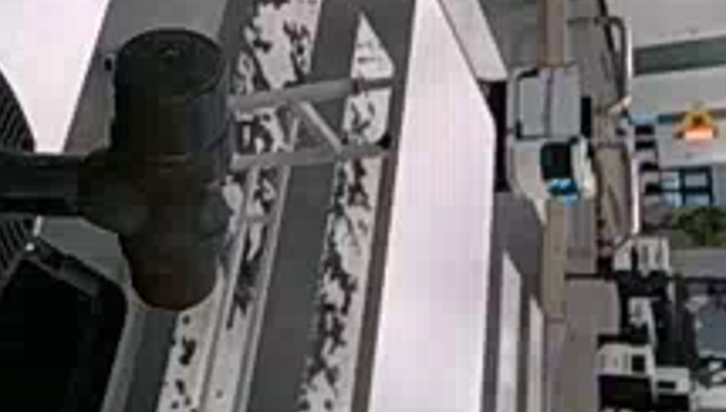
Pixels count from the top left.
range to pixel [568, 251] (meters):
7.0
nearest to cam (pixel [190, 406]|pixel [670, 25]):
pixel [190, 406]
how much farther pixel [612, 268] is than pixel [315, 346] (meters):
5.0
